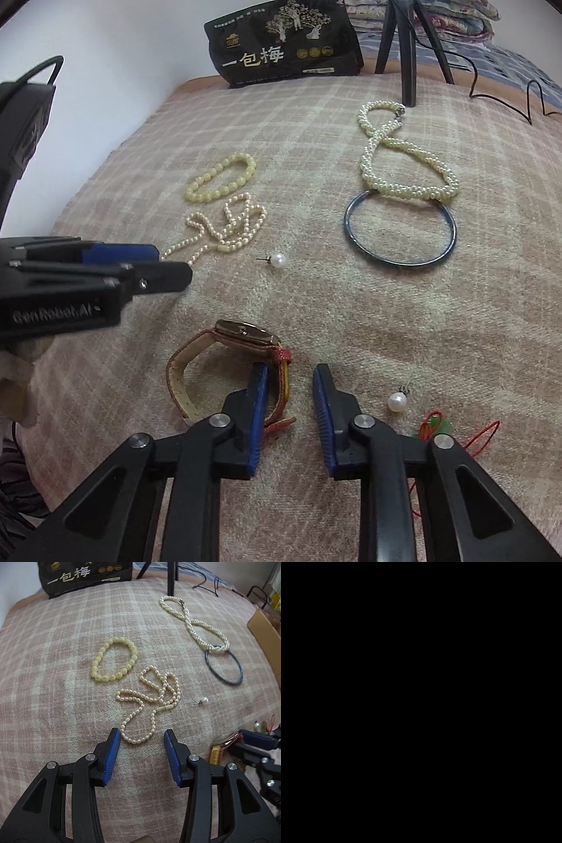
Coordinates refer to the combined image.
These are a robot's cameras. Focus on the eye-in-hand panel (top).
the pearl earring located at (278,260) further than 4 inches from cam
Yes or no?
yes
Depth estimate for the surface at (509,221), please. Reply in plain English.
By my estimate, the surface at (509,221) is 4.9 inches from the camera.
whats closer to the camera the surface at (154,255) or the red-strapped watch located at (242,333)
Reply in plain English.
Between the surface at (154,255) and the red-strapped watch located at (242,333), the one that comes first in depth is the red-strapped watch located at (242,333).
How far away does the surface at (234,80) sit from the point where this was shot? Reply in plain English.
By my estimate, the surface at (234,80) is 14.3 inches from the camera.
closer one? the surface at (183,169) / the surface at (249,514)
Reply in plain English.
Of the surface at (183,169) and the surface at (249,514), nearest the camera position is the surface at (249,514).
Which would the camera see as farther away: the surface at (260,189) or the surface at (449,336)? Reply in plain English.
Between the surface at (260,189) and the surface at (449,336), the one lying at greater depth is the surface at (260,189).
